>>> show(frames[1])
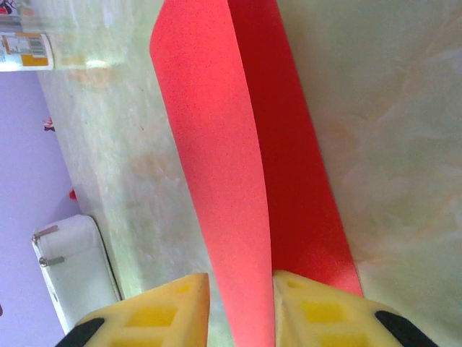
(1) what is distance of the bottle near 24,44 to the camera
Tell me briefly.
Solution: The camera depth at the bottle near 24,44 is 388 mm.
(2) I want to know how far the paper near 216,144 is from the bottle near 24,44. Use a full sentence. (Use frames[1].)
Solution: In the real scene, the paper near 216,144 and the bottle near 24,44 are separated by 414 mm, point to point.
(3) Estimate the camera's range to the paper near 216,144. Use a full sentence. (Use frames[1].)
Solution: The distance between the camera and the paper near 216,144 comes out to 137 mm.
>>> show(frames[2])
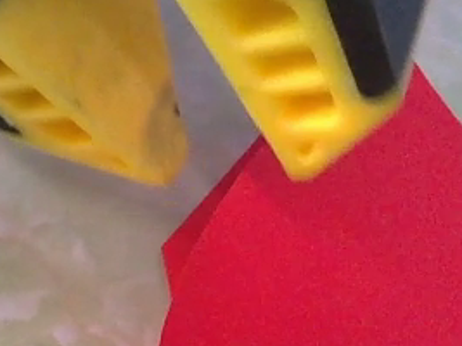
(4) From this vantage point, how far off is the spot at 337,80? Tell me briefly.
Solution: The depth of the spot at 337,80 is 105 mm.
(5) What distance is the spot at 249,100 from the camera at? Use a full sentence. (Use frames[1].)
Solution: The z-distance from the camera to the spot at 249,100 is 106 mm.
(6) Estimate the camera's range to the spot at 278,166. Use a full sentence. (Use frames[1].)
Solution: The distance between the camera and the spot at 278,166 comes out to 106 mm.
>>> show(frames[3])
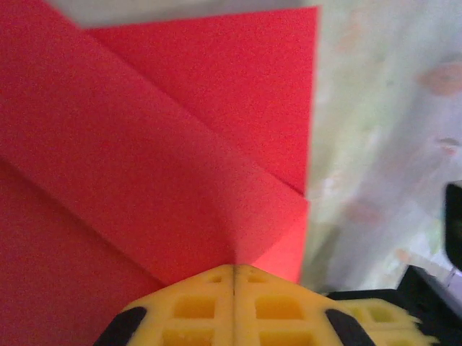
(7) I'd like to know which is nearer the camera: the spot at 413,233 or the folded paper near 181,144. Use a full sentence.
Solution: Of the spot at 413,233 and the folded paper near 181,144, the one in front from the camera's view is the folded paper near 181,144.
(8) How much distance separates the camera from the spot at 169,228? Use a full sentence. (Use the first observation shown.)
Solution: The distance between the lens and the spot at 169,228 is 226 mm.
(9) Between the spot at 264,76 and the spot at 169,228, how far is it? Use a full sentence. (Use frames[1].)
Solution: The direct distance between the spot at 169,228 and the spot at 264,76 works out to 159 mm.
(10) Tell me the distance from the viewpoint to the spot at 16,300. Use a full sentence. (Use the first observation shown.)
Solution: The camera sees the spot at 16,300 at a depth of 583 mm.
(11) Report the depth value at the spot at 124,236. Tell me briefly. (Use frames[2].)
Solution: The depth of the spot at 124,236 is 186 mm.
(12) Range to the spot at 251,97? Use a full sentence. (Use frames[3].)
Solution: The range from the camera to the spot at 251,97 is 72 mm.
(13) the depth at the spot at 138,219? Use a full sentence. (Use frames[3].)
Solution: The distance from the camera to the spot at 138,219 is 62 mm.
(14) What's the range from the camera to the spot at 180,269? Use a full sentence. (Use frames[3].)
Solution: From where the picture was taken, the spot at 180,269 is about 74 mm away.
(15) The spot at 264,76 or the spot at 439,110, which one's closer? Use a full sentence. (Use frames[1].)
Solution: From the camera's viewpoint, the closer of the spot at 439,110 and the spot at 264,76 is the spot at 439,110.
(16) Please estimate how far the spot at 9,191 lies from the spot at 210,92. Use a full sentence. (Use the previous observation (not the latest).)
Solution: The spot at 9,191 and the spot at 210,92 are 80 mm apart.
